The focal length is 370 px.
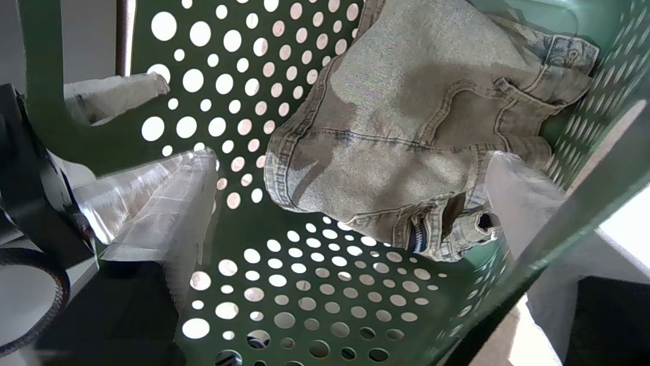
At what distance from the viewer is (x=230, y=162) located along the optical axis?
0.29 m

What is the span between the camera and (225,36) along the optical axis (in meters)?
0.26

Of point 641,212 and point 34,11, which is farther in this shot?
point 641,212

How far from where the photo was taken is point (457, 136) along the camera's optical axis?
0.35 m

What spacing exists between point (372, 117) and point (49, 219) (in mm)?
250

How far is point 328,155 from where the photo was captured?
33.4cm

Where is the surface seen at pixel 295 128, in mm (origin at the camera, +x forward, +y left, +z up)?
(332, 27, 50)

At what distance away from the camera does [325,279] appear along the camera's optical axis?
0.32 meters

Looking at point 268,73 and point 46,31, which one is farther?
point 268,73

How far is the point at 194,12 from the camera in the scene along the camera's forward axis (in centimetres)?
24.1

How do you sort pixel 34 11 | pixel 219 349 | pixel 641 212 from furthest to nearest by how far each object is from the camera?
pixel 641 212
pixel 219 349
pixel 34 11

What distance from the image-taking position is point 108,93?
212 millimetres

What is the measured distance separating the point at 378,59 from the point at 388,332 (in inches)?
8.97

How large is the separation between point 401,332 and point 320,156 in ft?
0.53

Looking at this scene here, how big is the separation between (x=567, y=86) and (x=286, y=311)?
316mm

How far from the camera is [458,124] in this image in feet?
1.14

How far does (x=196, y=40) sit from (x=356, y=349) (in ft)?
0.79

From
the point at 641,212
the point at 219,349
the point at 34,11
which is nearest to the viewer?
the point at 34,11

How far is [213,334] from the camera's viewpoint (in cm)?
25.0

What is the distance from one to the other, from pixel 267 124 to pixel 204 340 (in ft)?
0.58

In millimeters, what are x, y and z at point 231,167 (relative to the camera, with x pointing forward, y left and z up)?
(293, 75, 13)

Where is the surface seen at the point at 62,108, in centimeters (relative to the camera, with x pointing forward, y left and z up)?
(19.4, 14.2, 4.0)

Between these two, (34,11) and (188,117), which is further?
(188,117)
